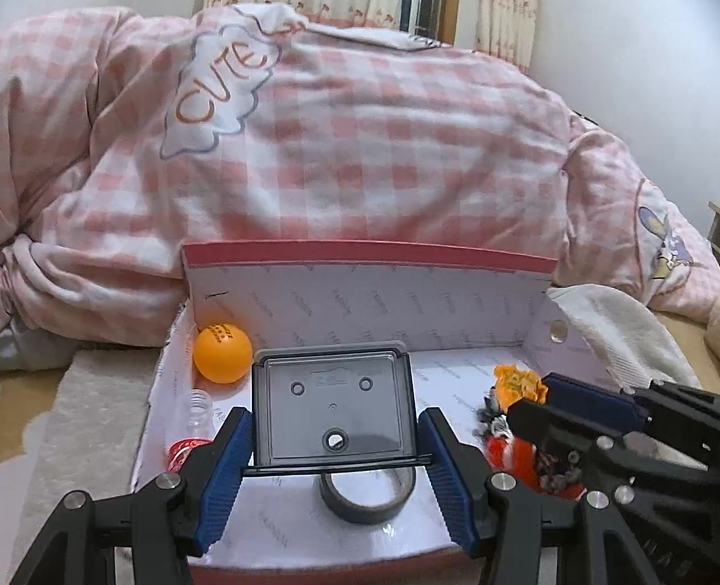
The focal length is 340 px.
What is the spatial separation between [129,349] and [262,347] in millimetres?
108

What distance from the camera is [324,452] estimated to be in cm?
10.8

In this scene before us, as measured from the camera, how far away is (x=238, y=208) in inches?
7.61

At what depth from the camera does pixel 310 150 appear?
0.680 ft

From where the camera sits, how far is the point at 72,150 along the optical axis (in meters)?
0.20

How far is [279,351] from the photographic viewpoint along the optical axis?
0.409ft

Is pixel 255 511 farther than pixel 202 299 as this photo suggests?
No

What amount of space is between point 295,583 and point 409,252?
19.3 cm

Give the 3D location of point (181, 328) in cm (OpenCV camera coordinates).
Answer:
(-10.6, 2.0, 18.3)

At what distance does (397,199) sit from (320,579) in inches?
8.43

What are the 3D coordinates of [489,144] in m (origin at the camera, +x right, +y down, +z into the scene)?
(0.103, -0.118, 0.238)

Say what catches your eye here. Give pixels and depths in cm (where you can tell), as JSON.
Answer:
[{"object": "grey tape roll", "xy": [364, 495], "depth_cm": 15.7}, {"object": "dark grey plastic tray", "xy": [332, 403], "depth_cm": 11.7}, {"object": "orange ball", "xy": [223, 351], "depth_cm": 19.5}, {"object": "pink checked quilt", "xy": [355, 146], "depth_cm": 21.2}, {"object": "small clear bottle", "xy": [194, 425]}, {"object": "open white box", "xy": [366, 307], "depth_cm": 23.5}]

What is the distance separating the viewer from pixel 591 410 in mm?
126

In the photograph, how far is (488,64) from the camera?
0.25 m

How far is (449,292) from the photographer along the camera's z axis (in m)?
0.24

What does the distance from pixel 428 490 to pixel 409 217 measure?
170 mm

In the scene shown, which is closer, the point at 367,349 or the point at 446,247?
the point at 367,349

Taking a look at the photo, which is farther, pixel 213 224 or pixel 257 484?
pixel 213 224
